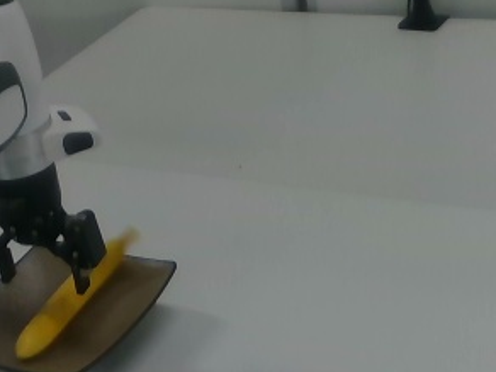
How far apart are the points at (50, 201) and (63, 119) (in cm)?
8.7
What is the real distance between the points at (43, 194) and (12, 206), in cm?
3.3
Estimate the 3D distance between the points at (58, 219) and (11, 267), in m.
0.121
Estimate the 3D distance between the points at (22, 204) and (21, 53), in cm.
16.5
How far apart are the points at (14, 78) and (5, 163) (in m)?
0.107
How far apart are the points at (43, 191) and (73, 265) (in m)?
0.099
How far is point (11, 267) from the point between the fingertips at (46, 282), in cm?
4.6
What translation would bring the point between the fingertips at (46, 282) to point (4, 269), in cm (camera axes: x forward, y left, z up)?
-0.8, 4.6, 1.6
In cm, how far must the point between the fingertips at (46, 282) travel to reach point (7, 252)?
5.5
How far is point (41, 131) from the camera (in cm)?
102.5
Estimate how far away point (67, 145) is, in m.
1.050
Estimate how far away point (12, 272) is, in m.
1.179
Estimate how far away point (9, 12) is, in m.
0.950
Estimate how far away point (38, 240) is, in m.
1.102
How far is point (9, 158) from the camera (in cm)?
101.6
